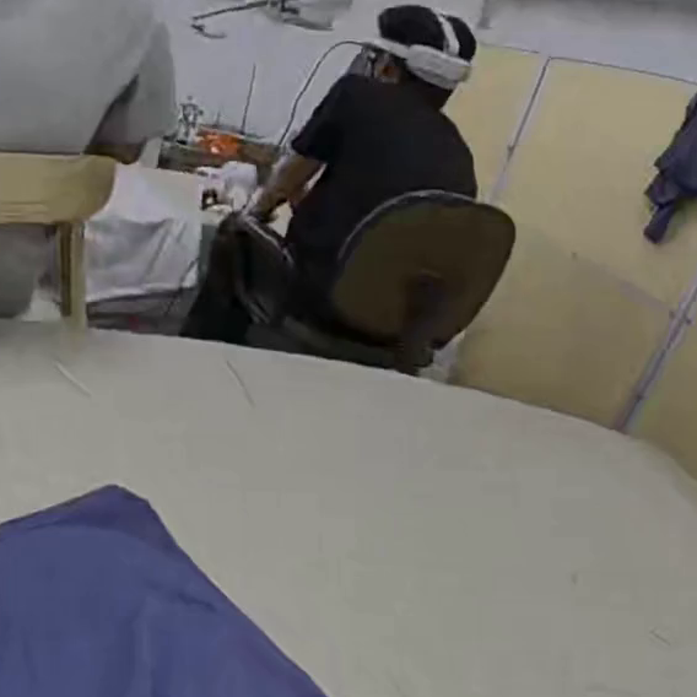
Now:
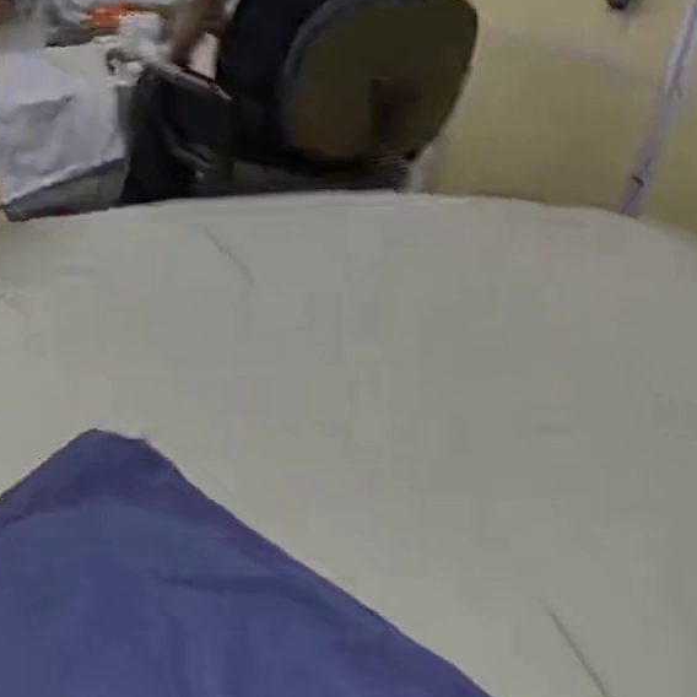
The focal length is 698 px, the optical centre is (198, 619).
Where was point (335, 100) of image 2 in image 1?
[377, 284]
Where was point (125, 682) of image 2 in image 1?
[97, 633]
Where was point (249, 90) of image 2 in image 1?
[313, 253]
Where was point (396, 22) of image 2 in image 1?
[444, 227]
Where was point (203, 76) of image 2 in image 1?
[276, 235]
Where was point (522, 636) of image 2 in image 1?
[368, 675]
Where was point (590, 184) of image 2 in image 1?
[594, 396]
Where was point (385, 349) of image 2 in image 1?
[340, 484]
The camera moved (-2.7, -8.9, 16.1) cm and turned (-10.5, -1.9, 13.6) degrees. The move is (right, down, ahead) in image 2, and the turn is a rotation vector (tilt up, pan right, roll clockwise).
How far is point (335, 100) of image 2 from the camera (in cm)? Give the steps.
Same point in image 1: (377, 284)
Lens distortion: too large to triangulate
Depth by eye ≈ 100.5 cm
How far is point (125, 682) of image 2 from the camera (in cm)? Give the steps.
Same point in image 1: (97, 633)
Lens distortion: small
With the camera's turn undone = (97, 633) rotated by (10.5, 1.9, -13.6) degrees = (110, 526)
Parallax in y = 526 − 682 = -156 px
Pixels from centre = 526 − 619 = -93 px
Depth = (focal length × move down − pixels from centre × move ahead) ÷ parallax = (698 × (-8.9) − (-93) × 16.1) ÷ (-156) = (-6212.2 − (-1497.3)) ÷ (-156) = -4714.9 ÷ (-156) = 30.2 cm
